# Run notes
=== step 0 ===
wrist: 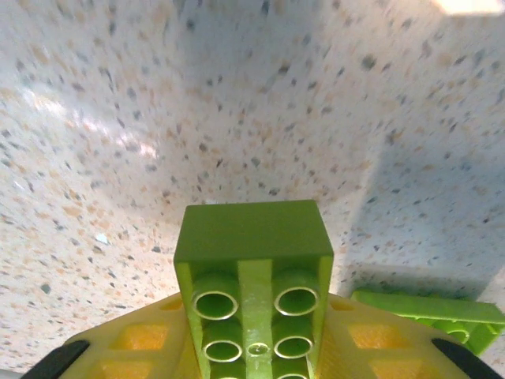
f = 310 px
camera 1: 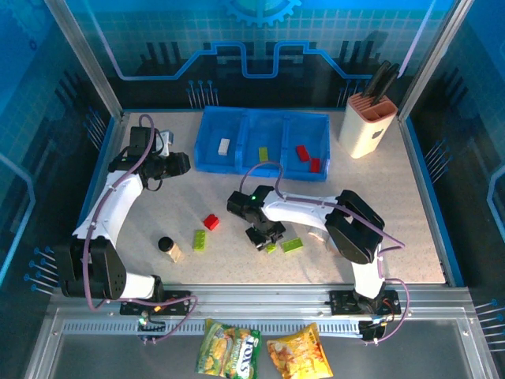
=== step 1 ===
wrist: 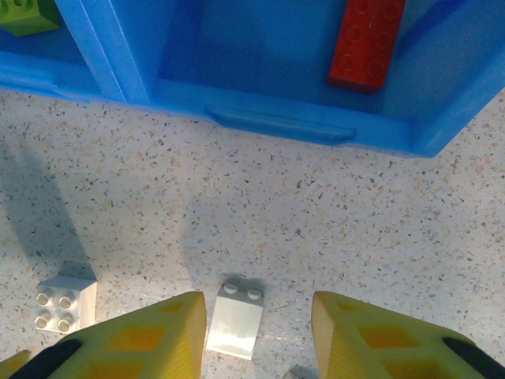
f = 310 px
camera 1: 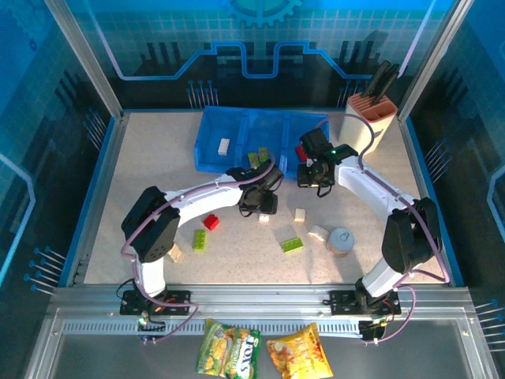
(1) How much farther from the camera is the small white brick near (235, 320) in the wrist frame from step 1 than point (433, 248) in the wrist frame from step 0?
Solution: 8.2 cm
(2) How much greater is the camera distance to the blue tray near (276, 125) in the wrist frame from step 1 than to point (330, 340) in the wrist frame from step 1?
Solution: 8.7 cm
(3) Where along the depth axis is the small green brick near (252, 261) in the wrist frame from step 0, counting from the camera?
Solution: 6.2 cm
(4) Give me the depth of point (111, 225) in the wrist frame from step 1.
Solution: 21.8 cm
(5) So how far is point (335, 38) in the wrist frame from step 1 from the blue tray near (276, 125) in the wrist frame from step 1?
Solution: 8.3 cm
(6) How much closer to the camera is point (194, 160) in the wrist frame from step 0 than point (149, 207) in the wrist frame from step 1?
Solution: 12.1 cm
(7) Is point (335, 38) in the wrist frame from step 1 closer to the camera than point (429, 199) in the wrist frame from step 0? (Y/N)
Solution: N
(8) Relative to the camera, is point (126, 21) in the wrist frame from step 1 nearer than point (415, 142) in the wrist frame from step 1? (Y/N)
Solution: Y
